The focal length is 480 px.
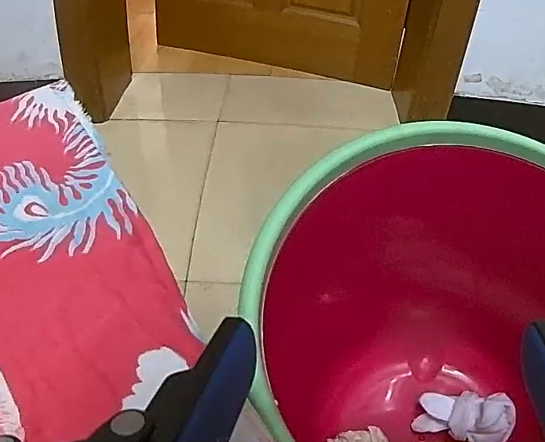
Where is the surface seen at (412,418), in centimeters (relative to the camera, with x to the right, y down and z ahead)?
(11.8, 18.0, 39.6)

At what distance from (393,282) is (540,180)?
135mm

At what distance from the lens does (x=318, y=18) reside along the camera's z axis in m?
1.27

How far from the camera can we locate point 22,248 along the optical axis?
7.83 inches

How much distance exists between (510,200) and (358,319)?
0.505 ft

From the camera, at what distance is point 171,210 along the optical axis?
100.8 cm

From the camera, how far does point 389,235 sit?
31.1 centimetres

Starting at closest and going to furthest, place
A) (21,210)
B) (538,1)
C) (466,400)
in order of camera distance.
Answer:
(21,210) → (466,400) → (538,1)

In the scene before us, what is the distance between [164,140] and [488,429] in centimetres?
101.0

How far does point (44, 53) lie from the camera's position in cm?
107.7

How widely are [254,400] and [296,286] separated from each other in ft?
0.31

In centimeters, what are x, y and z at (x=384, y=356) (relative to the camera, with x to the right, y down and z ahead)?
(9.7, 12.4, 41.7)

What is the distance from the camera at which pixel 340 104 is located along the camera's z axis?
1290 millimetres

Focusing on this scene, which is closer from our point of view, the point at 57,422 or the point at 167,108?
the point at 57,422

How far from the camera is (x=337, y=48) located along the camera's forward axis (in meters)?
1.31

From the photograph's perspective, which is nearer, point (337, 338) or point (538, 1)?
point (337, 338)

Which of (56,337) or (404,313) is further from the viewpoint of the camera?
(404,313)

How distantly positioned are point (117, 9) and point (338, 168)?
1.17 m

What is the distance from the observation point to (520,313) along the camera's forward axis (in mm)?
339

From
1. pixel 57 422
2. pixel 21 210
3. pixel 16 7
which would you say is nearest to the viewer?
pixel 57 422

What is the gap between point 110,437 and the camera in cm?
7.7

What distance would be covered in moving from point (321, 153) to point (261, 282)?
951mm

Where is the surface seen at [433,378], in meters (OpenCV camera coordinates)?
(0.142, 0.147, 0.413)
